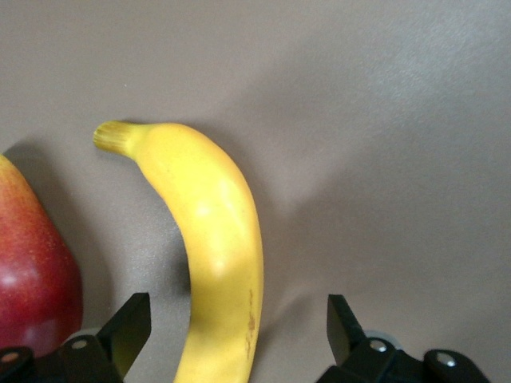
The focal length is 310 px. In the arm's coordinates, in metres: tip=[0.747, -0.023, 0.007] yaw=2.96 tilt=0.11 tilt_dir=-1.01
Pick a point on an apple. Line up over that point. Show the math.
Apple: at (41, 299)
Spot straight below the gripper: (238, 311)
Gap right in the image ≈ -0.084 m
Gap up in the image ≈ 0.017 m
Image right, in the arm's axes = (cos(yaw), sin(yaw)) = (cos(2.96), sin(2.96)) = (-0.984, 0.181)
Image up, in the arm's axes = (-sin(yaw), cos(yaw)) = (-0.181, -0.984)
Move = gap right · image right + gap up · image up = -0.084 · (-0.984, 0.181) + 0.017 · (-0.181, -0.984) = (0.080, -0.032) m
New position = tip + move = (0.747, -0.023) + (0.080, -0.032) = (0.827, -0.055) m
Length of the move = √(0.080² + (-0.032)²) = 0.086 m
Lined up already (within 0.02 m)? 0.086 ≥ 0.02, so no
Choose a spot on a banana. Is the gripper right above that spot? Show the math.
Banana: at (203, 187)
Spot straight below the gripper: (238, 311)
Gap right in the image ≈ -0.010 m
Gap up in the image ≈ 0.066 m
Image right, in the arm's axes = (cos(yaw), sin(yaw)) = (cos(2.96), sin(2.96)) = (-0.984, 0.181)
Image up, in the arm's axes = (-sin(yaw), cos(yaw)) = (-0.181, -0.984)
Move = gap right · image right + gap up · image up = -0.010 · (-0.984, 0.181) + 0.066 · (-0.181, -0.984) = (-0.002, -0.067) m
New position = tip + move = (0.747, -0.023) + (-0.002, -0.067) = (0.745, -0.090) m
Length of the move = √((-0.002)² + (-0.067)²) = 0.067 m
Lined up (within 0.02 m)? 0.067 ≥ 0.02, so no
